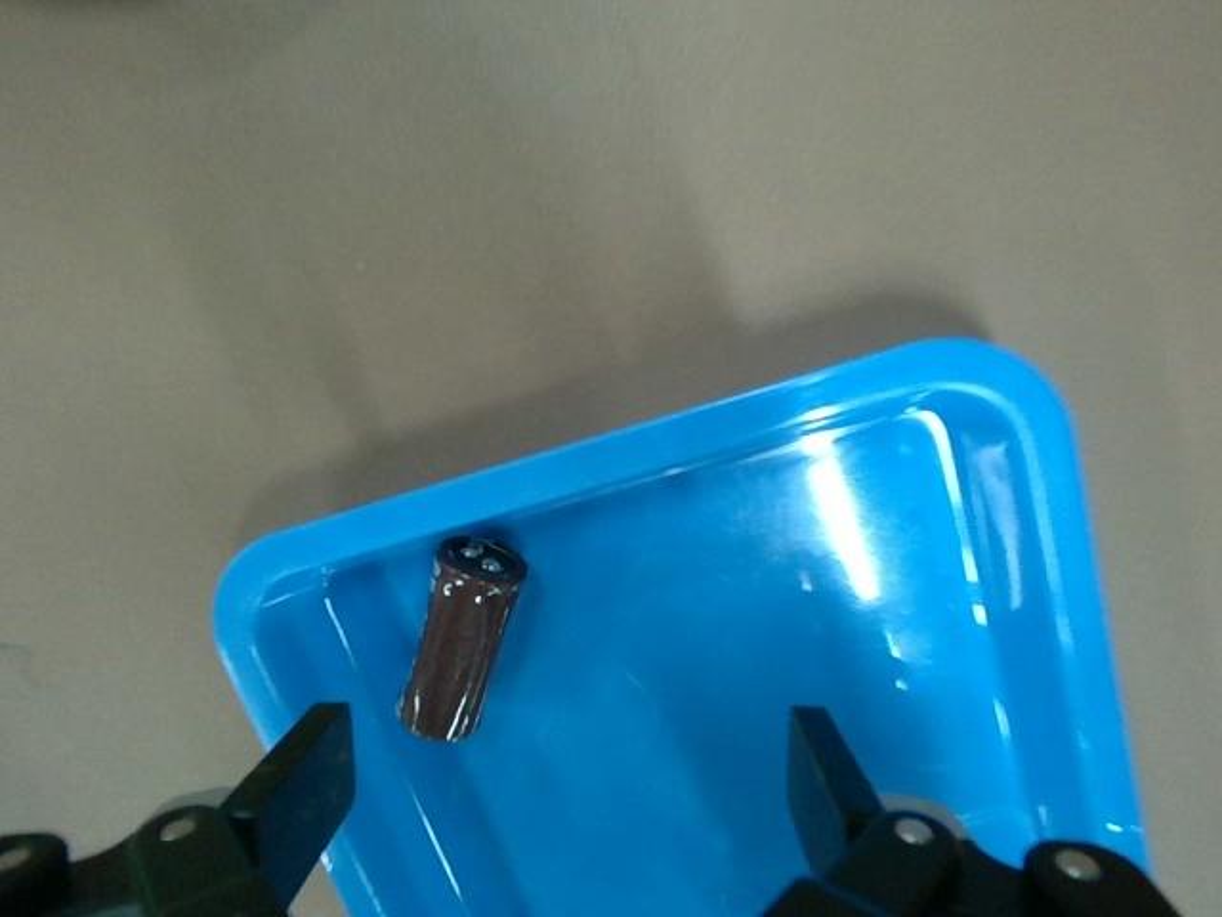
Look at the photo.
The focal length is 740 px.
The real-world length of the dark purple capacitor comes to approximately 0.064 m.
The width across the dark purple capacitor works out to 0.023 m.
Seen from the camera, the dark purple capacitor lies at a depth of 0.222 m.
